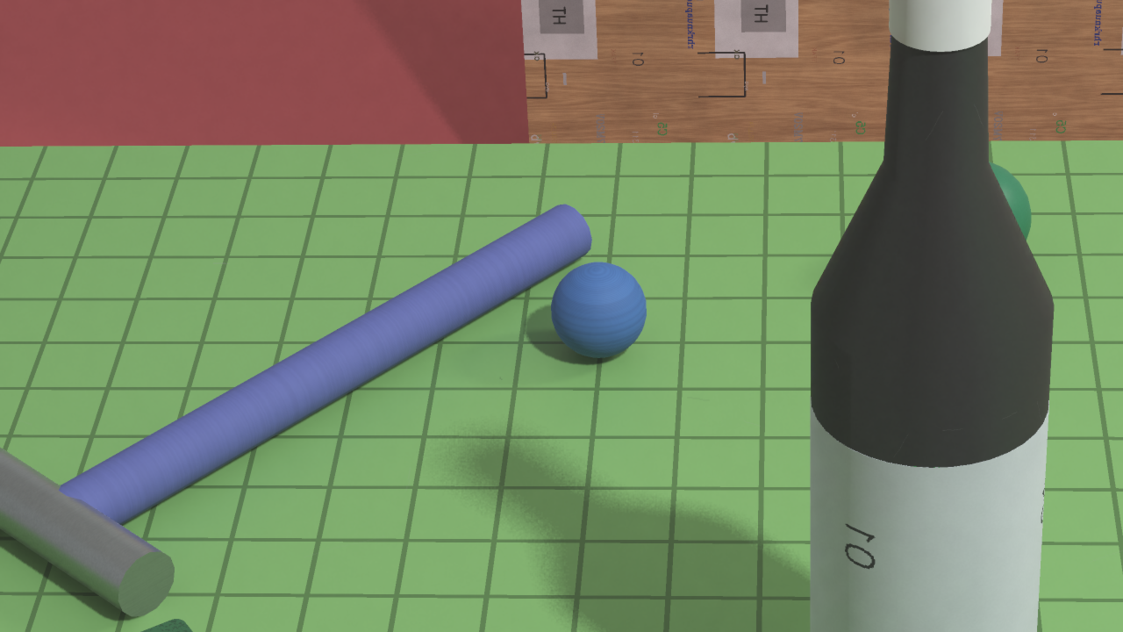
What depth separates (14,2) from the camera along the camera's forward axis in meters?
3.124

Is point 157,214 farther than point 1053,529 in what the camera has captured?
Yes

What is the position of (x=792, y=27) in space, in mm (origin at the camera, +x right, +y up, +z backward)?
(194, 242, -2552)

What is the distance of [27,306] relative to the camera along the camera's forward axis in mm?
1324

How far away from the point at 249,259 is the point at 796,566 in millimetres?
325

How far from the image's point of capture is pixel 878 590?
3.210 feet

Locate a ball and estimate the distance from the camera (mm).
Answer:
(598,310), 1245 mm

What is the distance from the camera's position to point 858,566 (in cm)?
97.8

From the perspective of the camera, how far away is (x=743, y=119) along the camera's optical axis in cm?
260.4

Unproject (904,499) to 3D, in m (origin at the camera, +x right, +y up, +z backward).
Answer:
(0.107, -0.058, -0.954)

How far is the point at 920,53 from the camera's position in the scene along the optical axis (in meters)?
0.894

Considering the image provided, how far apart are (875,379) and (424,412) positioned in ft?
1.133

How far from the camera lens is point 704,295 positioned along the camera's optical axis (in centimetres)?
130.8

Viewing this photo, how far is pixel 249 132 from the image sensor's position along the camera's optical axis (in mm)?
2876

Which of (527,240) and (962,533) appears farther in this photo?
(527,240)

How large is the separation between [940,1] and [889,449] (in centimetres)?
14.8

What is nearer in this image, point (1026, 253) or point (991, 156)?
point (1026, 253)

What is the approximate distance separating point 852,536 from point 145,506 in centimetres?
33.0
